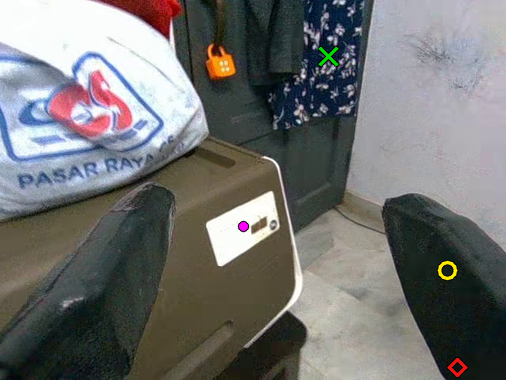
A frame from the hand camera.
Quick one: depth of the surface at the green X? 101.9 cm
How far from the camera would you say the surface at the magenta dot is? 35.6 cm
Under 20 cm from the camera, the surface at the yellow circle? Yes
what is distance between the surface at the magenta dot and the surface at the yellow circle 29.2 cm
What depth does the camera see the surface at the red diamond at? 6.8 cm
